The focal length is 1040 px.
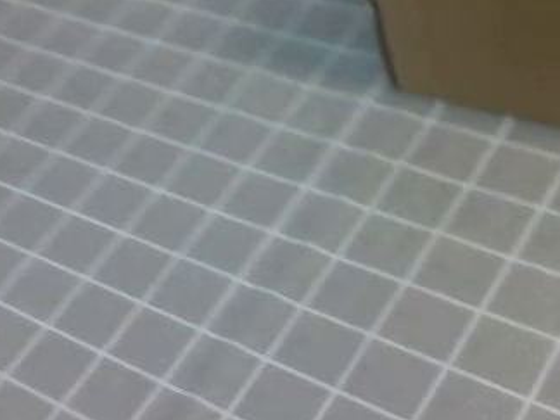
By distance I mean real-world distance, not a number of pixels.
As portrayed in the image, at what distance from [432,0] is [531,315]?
0.19 meters

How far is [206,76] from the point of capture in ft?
2.43

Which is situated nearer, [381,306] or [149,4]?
[381,306]

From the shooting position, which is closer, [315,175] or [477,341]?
[477,341]

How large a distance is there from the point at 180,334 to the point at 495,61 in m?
0.25

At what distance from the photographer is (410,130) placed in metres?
0.66

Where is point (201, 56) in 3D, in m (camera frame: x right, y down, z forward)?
(-0.056, -0.111, 0.756)

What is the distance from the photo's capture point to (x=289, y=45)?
0.74m

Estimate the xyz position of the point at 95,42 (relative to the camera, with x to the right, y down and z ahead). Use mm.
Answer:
(-138, -126, 797)

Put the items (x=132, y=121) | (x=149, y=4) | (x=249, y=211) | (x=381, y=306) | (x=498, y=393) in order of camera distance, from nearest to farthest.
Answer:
(x=498, y=393) → (x=381, y=306) → (x=249, y=211) → (x=132, y=121) → (x=149, y=4)

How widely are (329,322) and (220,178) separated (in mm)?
140

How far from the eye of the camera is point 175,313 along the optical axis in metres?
0.62

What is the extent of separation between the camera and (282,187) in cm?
65.7

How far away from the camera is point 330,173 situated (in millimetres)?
654

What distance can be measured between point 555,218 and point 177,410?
240 millimetres

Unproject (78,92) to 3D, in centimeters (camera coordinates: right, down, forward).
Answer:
(-14.6, -8.5, 76.6)

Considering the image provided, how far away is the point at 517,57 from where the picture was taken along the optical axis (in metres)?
0.61

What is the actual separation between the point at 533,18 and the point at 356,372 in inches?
8.66

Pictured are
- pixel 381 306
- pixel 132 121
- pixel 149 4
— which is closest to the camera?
pixel 381 306

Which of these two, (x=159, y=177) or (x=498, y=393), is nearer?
(x=498, y=393)

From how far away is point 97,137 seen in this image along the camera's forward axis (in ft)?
2.40

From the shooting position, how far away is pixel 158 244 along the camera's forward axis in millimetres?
656

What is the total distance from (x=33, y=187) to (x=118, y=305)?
0.13 m
